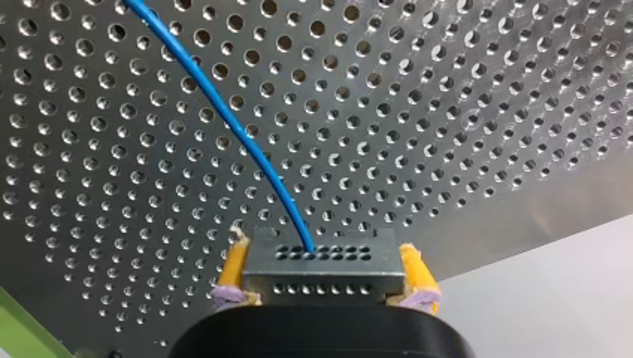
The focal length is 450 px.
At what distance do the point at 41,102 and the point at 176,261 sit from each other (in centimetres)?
13.6

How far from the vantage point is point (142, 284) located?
33.5 cm

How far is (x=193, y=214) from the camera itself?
0.307 meters

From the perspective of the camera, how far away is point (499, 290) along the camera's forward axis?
374 mm

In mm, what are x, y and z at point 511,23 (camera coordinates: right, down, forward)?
(110, -96, 258)

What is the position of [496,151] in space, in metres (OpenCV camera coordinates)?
(0.121, -0.027, 0.306)

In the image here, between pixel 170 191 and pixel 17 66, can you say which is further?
pixel 170 191

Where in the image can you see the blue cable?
(247, 142)

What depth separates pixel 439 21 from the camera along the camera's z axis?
25.4 cm

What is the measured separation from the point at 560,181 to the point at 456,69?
0.122 meters

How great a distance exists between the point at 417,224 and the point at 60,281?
0.263 meters

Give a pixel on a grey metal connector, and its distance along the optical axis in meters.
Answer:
[321, 269], 0.112 meters

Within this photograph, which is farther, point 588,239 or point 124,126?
point 588,239

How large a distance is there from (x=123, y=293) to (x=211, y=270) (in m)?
0.069

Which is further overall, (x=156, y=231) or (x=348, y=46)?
(x=156, y=231)

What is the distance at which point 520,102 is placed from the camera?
0.285 metres

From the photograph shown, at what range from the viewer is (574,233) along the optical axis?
34.7 centimetres

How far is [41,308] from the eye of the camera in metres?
0.339

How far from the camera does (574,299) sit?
388mm
